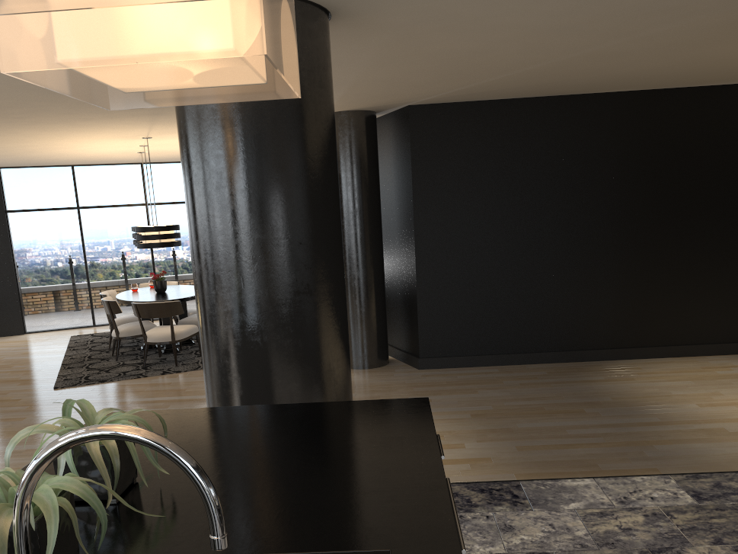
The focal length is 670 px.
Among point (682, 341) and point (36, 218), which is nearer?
point (682, 341)

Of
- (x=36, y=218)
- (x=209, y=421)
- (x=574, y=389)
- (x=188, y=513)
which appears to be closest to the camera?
(x=188, y=513)

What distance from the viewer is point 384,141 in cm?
763

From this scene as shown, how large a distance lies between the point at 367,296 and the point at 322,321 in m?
3.79

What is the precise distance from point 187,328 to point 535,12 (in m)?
5.78

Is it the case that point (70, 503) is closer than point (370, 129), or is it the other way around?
point (70, 503)

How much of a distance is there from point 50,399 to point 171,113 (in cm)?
314

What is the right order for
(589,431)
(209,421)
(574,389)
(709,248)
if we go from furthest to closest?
(709,248), (574,389), (589,431), (209,421)

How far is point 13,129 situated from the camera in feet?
23.0

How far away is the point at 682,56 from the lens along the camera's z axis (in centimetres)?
535

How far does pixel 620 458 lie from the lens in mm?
4417

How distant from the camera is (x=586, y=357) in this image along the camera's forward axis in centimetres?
714

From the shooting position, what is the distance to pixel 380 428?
6.64ft

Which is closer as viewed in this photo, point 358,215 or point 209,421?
point 209,421

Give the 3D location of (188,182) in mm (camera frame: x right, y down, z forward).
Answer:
(-868, -451, 3286)

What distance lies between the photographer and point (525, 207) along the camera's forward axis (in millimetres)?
7026

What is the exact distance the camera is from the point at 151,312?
7.90 meters

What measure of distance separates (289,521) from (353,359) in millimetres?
5971

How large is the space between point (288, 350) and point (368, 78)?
2844 mm

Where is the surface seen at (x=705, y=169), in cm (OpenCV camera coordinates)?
(340, -107, 694)

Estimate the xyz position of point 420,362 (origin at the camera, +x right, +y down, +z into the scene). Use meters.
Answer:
(0.56, 0.92, 7.20)

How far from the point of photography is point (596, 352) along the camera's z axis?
23.4ft

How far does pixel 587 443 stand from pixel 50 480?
13.7 ft
